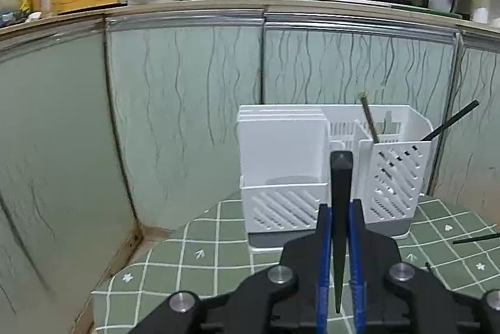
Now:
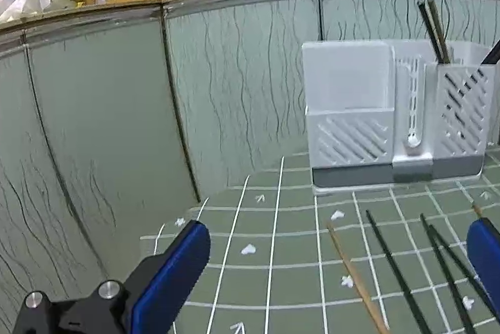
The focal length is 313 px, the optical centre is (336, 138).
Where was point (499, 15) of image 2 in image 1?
[445, 58]
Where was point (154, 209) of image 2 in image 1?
[93, 228]
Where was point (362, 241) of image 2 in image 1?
hidden
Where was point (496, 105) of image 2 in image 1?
[431, 144]
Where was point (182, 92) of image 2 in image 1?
[120, 109]
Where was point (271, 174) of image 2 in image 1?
[209, 223]
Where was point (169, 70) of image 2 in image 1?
[109, 85]
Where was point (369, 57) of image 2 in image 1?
[307, 131]
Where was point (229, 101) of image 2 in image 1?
[166, 123]
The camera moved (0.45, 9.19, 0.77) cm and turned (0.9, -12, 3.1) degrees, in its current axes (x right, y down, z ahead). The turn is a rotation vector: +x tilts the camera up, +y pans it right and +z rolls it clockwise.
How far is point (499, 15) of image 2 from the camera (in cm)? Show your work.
Same point in image 1: (445, 58)
Lens distortion: too large to triangulate
Depth ≈ 62.0 cm
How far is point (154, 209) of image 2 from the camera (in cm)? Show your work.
Same point in image 1: (93, 228)
Lens distortion: too large to triangulate
Depth ≈ 74.7 cm
